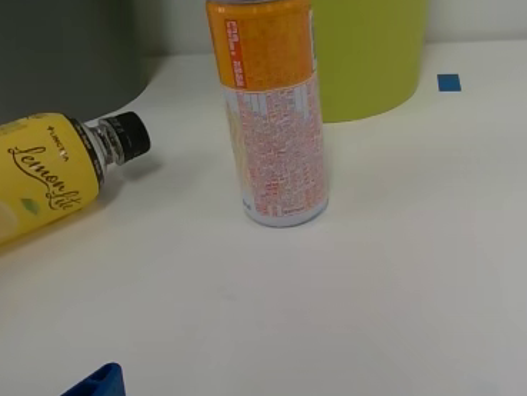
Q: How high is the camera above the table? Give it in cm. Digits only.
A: 19.8
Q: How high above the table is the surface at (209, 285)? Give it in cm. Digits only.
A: 0.0
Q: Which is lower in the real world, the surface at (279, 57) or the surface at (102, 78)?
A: surface at (102, 78)
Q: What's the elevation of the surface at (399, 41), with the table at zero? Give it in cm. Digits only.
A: 5.6
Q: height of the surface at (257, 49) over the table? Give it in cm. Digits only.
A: 11.0
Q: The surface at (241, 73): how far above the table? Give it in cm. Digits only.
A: 9.8
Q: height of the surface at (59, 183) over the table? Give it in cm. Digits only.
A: 3.3
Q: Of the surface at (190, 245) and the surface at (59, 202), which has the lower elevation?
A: surface at (190, 245)
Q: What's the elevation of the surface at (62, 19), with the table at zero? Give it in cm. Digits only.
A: 8.4
